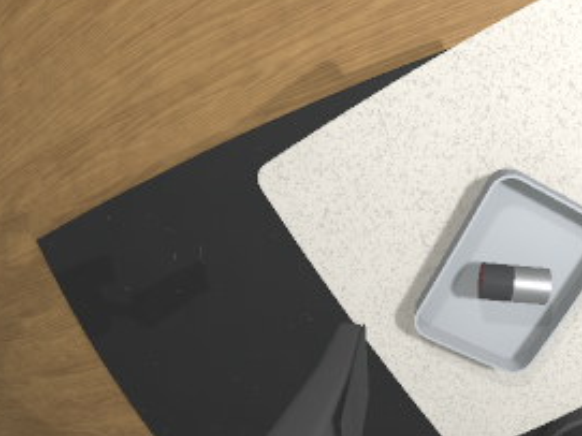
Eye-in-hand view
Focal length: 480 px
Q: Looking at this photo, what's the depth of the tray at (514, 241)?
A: 15.3 in
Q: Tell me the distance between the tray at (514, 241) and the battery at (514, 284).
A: 1.6 in
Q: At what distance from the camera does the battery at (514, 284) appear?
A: 14.5 in
